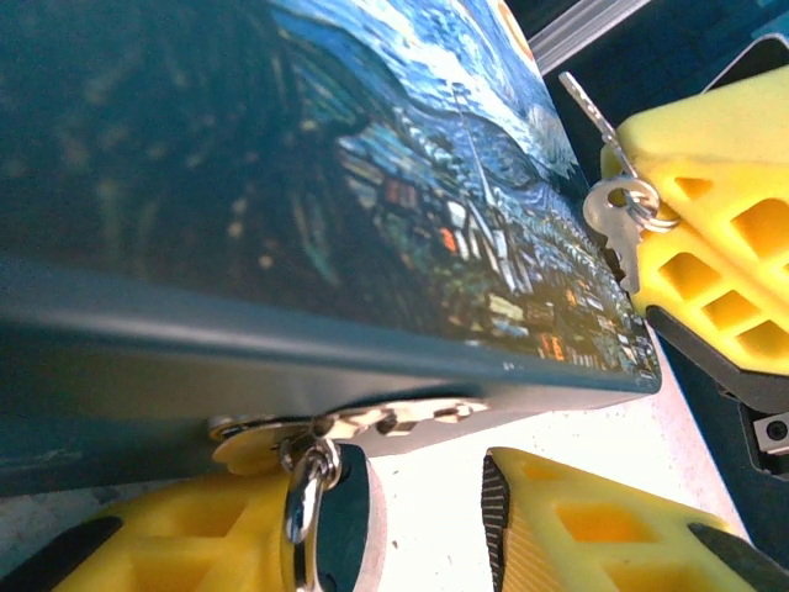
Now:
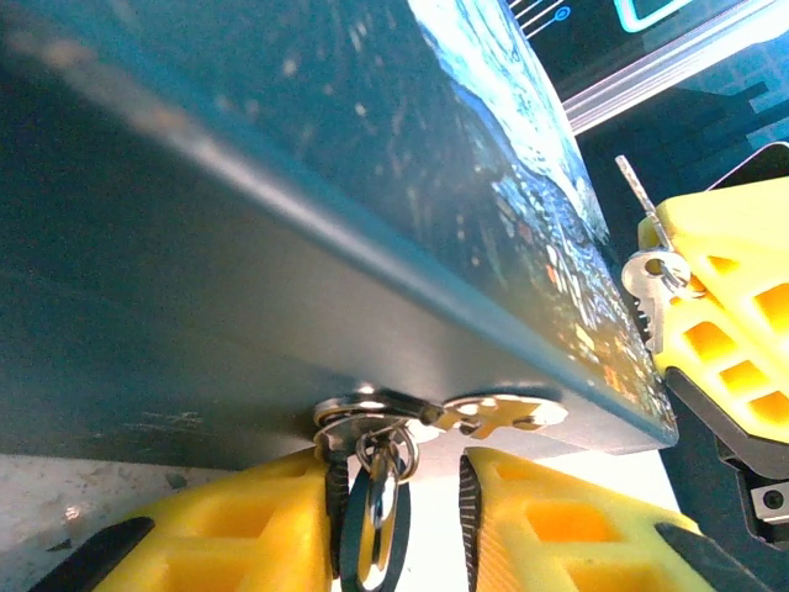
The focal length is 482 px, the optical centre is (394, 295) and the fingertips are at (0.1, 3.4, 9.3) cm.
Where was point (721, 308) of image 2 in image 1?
[698, 236]
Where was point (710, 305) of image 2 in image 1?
[685, 233]
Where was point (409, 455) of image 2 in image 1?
[330, 460]
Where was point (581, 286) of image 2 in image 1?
[510, 241]
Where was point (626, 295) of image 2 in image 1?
[593, 233]
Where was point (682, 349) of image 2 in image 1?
[660, 286]
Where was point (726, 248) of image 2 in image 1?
[696, 167]
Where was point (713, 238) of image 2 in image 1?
[680, 157]
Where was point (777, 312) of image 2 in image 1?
[760, 233]
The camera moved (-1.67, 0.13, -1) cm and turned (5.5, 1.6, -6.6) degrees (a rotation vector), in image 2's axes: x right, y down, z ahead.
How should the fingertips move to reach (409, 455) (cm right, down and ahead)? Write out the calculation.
Same point in image 1: (330, 460)
Lens distortion: small
Corrected for the turn = (330, 460) rotated by (-5.5, -1.6, 6.6) degrees = (291, 505)
Shift in x = 291 − 409 = -118 px
Pixels from centre = 291 − 394 = -103 px
Depth = (focal length × move right − pixels from centre × move ahead) ÷ shift = (482 × (-1.67) − (-103) × (-1)) ÷ (-118) = (-804.94 − 103) ÷ (-118) = -907.94 ÷ (-118) = 7.7 cm
Right of the camera = (x − centre x) × depth ÷ focal length = (409 − 394) × 7.7 ÷ 482 = 0.2 cm
Down from the camera = (y − centre y) × depth ÷ focal length = (455 − 295) × 7.7 ÷ 482 = 2.6 cm
From the fingertips = (right, down, depth) − fingertips = (0.2, 2.6, 7.7) − (0.1, 3.4, 9.3) = (0.1, -0.8, -1.6) cm
Would the fingertips close on that exact spot? maybe
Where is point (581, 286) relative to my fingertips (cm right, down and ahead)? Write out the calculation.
Same point in image 1: (510, 241)
Lens distortion: small
Corrected for the turn = (510, 241) rotated by (-5.5, -1.6, 6.6) degrees = (498, 300)
Shift in x = 498 − 581 = -83 px
Pixels from centre = 498 − 394 = 104 px
Depth = (focal length × move right − pixels from centre × move ahead) ÷ shift = (482 × (-1.67) − 104 × (-1)) ÷ (-83) = (-804.94 − (-104)) ÷ (-83) = -700.94 ÷ (-83) = 8.4 cm
Right of the camera = (x − centre x) × depth ÷ focal length = (581 − 394) × 8.4 ÷ 482 = 3.3 cm
Down from the camera = (y − centre y) × depth ÷ focal length = (286 − 295) × 8.4 ÷ 482 = -0.2 cm
From the fingertips = (right, down, depth) − fingertips = (3.3, -0.2, 8.4) − (0.1, 3.4, 9.3) = (3.2, -3.6, -0.9) cm
Would the fingertips close on that exact spot? no
